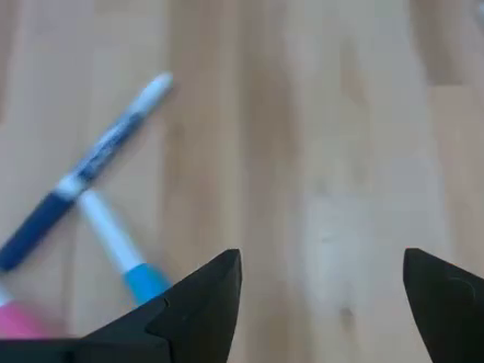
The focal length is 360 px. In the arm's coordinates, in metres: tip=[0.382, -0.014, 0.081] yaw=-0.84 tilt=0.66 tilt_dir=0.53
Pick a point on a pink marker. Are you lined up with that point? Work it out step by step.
Pink marker: at (13, 322)
Where the gripper would land, going straight down: (281, 279)
Gap right in the picture: about -0.128 m
Gap up in the picture: about -0.023 m
Picture right, in the arm's axes = (cos(yaw), sin(yaw)) = (cos(-0.84), sin(-0.84)) = (0.667, -0.745)
Picture up, in the arm's axes = (-sin(yaw), cos(yaw)) = (0.745, 0.667)
Move = gap right * picture right + gap up * picture up = -0.128 * (0.667, -0.745) + (-0.023) * (0.745, 0.667) = (-0.103, 0.080) m
New position = tip + move = (0.382, -0.014) + (-0.103, 0.080) = (0.279, 0.066) m
Length of the move = sqrt((-0.103)^2 + 0.080^2) = 0.130 m
Lined up (within 0.02 m)? 0.130 >= 0.02, so no
